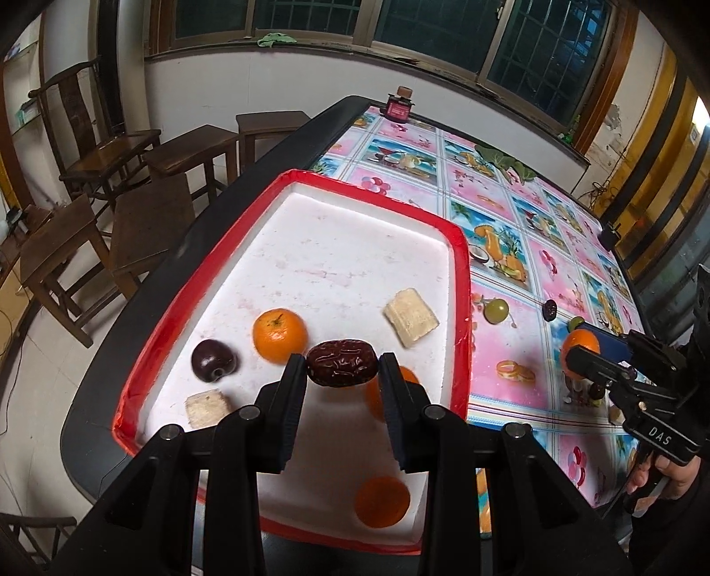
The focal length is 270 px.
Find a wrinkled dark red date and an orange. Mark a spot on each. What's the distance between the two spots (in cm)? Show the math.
Wrinkled dark red date: pixel (336, 363), depth ≈ 11.5 cm
Orange: pixel (279, 332), depth ≈ 16.2 cm
Difference across the image ≈ 3.6 cm
Depth difference = 16.2 - 11.5 = 4.7 cm
Straight-line distance = sqrt(difference across the image^2 + depth difference^2) = sqrt(3.6^2 + 4.7^2) = 5.9 cm
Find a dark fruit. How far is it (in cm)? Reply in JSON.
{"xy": [213, 359], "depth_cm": 15.2}
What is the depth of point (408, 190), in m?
0.355
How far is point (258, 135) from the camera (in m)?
1.055
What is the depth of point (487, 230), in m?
0.340
